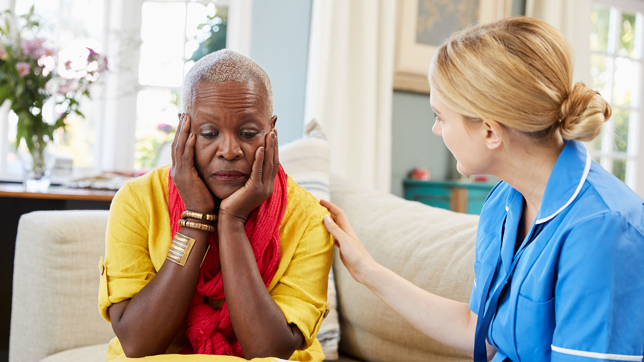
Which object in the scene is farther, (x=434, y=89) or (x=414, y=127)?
(x=414, y=127)

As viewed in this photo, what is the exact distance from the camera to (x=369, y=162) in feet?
10.5

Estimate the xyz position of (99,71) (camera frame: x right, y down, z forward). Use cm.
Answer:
(-102, -50, 235)

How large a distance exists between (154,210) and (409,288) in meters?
0.61

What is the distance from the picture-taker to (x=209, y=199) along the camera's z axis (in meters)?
1.03

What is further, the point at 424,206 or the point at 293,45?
the point at 293,45

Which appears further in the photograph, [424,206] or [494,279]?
[424,206]

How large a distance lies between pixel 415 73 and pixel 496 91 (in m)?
2.72

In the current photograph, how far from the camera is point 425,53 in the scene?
3568 millimetres

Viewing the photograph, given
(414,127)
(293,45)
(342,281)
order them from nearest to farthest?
(342,281) < (293,45) < (414,127)

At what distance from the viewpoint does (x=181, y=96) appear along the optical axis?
1077mm

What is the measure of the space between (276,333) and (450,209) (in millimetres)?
2557

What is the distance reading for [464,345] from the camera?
3.80 feet

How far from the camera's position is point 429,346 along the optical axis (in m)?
1.34

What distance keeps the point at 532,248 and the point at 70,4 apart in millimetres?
3039

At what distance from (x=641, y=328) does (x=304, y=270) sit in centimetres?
62

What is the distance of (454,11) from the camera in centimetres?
369

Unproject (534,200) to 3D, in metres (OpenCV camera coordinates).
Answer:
(0.43, 0.04, 1.03)

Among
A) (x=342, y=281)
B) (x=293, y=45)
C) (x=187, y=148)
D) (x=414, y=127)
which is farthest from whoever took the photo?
(x=414, y=127)

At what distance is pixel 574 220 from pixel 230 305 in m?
0.64

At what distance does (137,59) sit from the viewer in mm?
3114

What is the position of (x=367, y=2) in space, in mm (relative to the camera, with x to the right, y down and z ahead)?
(279, -1095, 3153)

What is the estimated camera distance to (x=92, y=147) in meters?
3.16
